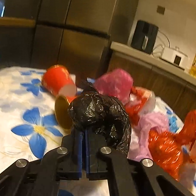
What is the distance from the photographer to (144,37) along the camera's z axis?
1071 millimetres

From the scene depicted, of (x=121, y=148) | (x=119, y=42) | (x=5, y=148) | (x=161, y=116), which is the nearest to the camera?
(x=121, y=148)

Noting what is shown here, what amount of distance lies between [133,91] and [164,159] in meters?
0.18

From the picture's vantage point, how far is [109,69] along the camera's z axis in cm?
102.6

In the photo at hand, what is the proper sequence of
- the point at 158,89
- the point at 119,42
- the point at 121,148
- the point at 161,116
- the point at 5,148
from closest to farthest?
1. the point at 121,148
2. the point at 5,148
3. the point at 161,116
4. the point at 158,89
5. the point at 119,42

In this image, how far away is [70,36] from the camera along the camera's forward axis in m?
0.91

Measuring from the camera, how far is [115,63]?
3.244 feet

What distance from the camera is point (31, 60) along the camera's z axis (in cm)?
115.3

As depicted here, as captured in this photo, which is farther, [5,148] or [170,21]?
[170,21]

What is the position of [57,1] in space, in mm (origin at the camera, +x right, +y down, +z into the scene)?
(-312, -798, 844)

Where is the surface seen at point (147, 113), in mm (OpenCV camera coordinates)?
(118, 37, 300)

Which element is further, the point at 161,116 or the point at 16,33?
the point at 16,33

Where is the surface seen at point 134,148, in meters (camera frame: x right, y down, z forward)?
(0.056, 0.076, 0.187)

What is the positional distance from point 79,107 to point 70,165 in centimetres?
5.2

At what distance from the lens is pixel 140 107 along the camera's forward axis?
0.973 feet

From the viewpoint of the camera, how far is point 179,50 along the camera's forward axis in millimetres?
1030

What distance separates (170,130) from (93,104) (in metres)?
0.29

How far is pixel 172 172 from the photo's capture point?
0.16 meters

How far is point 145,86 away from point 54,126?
85.7 centimetres

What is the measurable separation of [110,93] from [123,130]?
15.5cm

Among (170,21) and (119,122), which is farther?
(170,21)

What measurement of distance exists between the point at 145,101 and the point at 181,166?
0.17 metres

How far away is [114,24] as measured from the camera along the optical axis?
83.6cm
